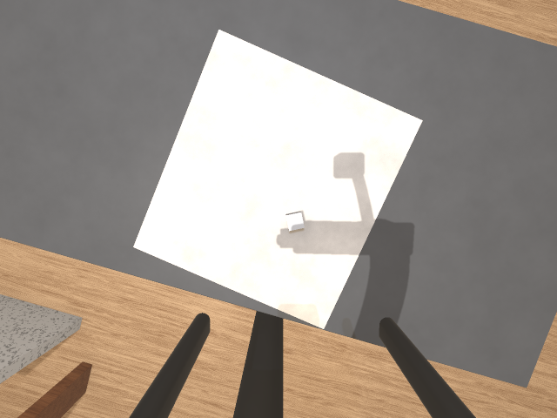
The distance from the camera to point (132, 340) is 137.9 cm.
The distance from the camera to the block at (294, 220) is 35.9 cm.
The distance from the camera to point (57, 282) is 136.1 cm.
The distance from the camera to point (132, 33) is 36.3 cm.
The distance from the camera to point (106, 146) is 37.7 cm.
